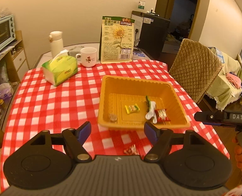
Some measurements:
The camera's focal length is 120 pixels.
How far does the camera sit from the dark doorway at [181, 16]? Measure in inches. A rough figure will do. 115 inches.
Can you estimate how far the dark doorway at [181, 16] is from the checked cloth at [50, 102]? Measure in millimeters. 4510 millimeters.
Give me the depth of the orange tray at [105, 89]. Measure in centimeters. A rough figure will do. 37 centimeters.
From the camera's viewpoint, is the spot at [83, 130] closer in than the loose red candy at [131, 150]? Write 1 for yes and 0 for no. 1
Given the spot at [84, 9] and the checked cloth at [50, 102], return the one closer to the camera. The checked cloth at [50, 102].
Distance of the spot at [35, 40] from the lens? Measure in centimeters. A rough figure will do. 91 centimeters.
